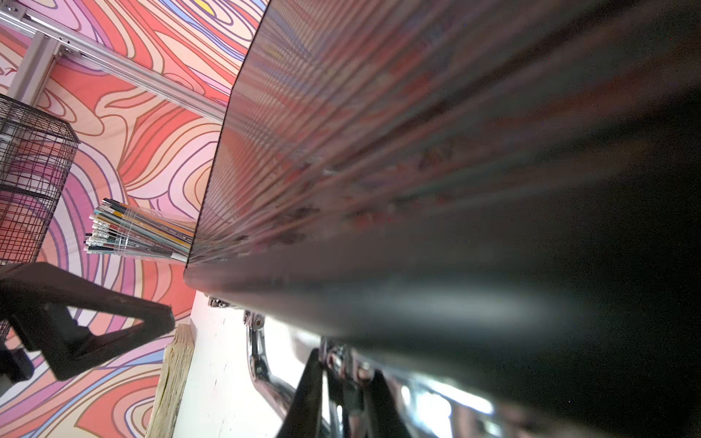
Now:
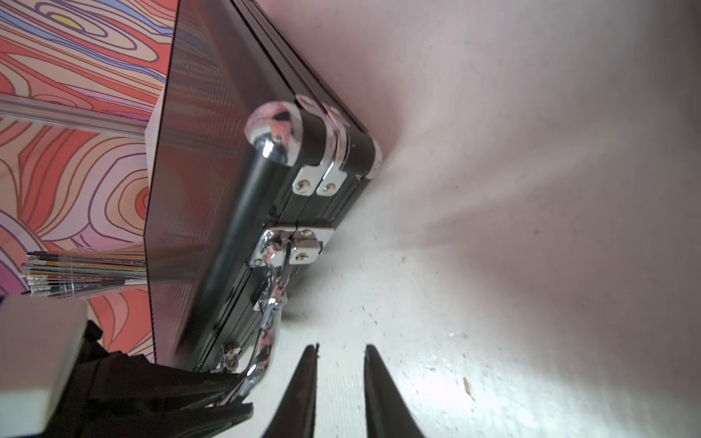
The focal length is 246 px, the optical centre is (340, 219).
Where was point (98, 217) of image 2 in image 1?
[176, 188]
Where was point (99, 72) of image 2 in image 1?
[218, 60]
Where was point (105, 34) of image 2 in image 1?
[231, 22]
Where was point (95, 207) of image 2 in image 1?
[177, 178]
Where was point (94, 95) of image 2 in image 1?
[208, 82]
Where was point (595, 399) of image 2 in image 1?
out of view
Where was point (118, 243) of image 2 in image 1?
[183, 216]
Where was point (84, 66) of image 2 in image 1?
[207, 52]
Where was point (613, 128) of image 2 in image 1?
out of view
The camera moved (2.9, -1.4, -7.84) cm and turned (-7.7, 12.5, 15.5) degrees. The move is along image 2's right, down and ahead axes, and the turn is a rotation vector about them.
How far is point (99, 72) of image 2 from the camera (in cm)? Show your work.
Same point in image 1: (218, 60)
Lens distortion: small, but non-square pixels can throw off triangulation
Depth ≈ 49.0 cm
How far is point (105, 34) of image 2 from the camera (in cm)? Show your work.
Same point in image 1: (231, 22)
Lens distortion: small, but non-square pixels can throw off triangulation
Depth ≈ 41.6 cm
